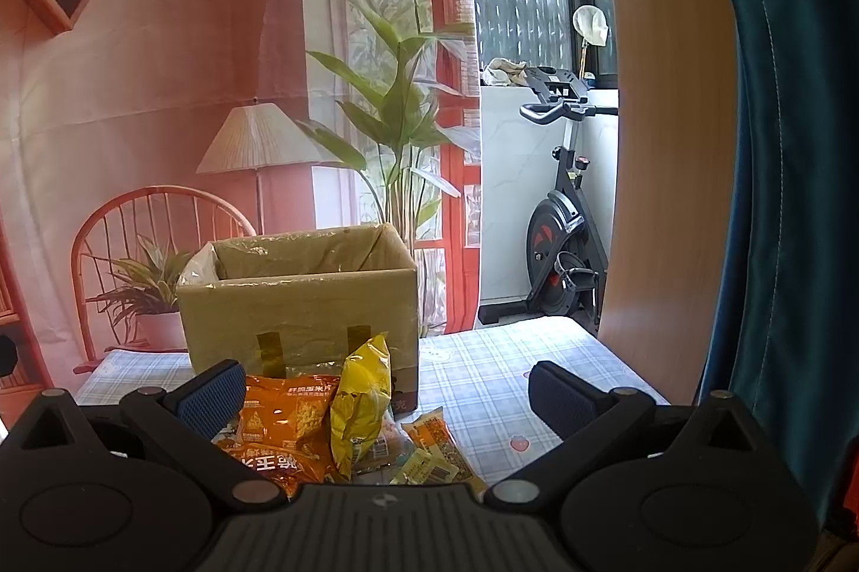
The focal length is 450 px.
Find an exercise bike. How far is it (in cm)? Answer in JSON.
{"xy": [568, 279], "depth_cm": 118.3}
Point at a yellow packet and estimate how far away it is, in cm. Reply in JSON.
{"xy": [364, 394], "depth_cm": 44.3}
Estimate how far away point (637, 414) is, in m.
0.074
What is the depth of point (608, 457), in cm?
6.5
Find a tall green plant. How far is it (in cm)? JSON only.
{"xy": [396, 116], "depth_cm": 89.1}
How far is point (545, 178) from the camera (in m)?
1.943
